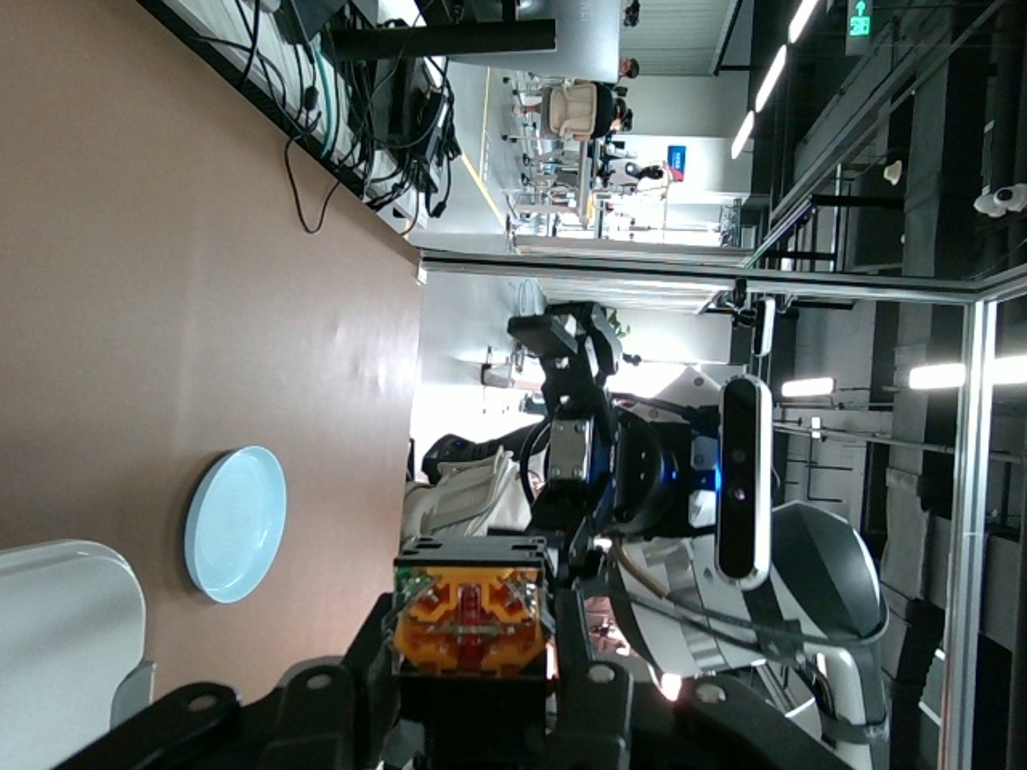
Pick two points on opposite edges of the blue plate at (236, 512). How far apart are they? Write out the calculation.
Physical span ≈ 17.5 cm
Edges: (210, 597), (260, 448)
Span in the image = √((260 - 210)² + (597 - 448)²) = 157 px
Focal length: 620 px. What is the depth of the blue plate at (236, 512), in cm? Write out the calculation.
Distance from the camera = focal length · physical span / span in the image = 620 · 17.5 / 157 = 69.1 cm
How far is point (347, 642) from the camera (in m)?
1.103
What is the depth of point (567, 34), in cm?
100.1
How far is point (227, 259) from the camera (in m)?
0.707
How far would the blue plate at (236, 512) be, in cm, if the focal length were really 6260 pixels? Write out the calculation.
Distance from the camera = focal length · physical span / span in the image = 6260 · 17.5 / 157 = 697.8 cm
